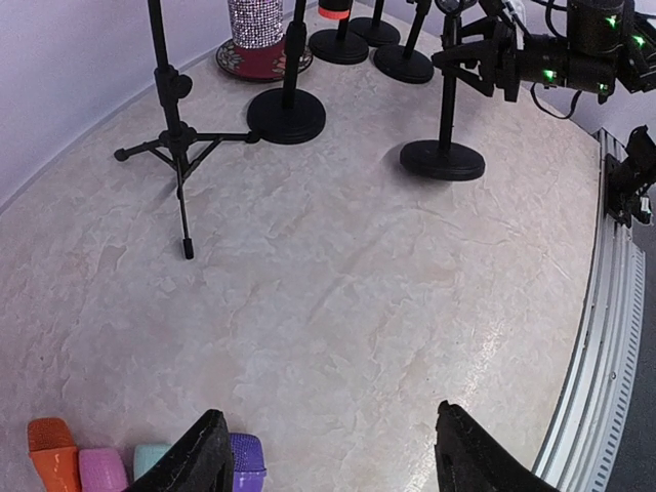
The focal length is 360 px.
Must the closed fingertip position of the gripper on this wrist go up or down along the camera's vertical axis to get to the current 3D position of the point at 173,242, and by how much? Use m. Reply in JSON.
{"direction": "up", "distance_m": 0.055}

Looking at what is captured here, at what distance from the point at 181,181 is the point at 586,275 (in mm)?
547

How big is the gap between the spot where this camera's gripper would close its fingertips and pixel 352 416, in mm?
241

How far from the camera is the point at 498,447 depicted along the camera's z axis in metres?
0.07

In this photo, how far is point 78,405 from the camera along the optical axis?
26.7 centimetres

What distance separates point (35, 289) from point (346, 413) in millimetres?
361

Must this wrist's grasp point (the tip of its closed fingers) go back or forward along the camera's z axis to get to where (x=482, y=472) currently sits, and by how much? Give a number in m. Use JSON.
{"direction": "back", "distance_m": 0.033}

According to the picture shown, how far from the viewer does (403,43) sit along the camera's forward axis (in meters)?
0.66

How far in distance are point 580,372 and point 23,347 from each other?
648mm

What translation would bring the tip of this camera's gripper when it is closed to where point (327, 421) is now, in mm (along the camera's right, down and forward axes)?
(-3, 109, 210)

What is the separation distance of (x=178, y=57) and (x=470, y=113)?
507mm

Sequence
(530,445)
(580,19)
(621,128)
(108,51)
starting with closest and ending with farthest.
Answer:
(580,19) < (530,445) < (108,51) < (621,128)

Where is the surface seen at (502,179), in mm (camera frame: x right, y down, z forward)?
(261, -100, 497)

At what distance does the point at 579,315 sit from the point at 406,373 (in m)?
0.27

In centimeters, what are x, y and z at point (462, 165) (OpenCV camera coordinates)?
(16.9, -10.3, 42.9)

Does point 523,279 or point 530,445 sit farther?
point 523,279

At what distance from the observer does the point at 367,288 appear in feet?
1.24

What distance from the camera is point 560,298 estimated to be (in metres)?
0.41

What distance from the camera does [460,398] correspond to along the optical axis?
331mm

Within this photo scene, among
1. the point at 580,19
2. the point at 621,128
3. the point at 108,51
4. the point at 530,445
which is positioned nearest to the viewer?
the point at 580,19

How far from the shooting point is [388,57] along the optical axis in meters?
0.59

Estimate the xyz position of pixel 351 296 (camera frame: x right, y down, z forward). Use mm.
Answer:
(23, 51, 370)

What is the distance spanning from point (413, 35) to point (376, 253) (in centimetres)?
41.1

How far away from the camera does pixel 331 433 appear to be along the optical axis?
0.30 meters

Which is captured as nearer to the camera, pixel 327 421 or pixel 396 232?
pixel 327 421

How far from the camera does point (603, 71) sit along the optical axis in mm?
261
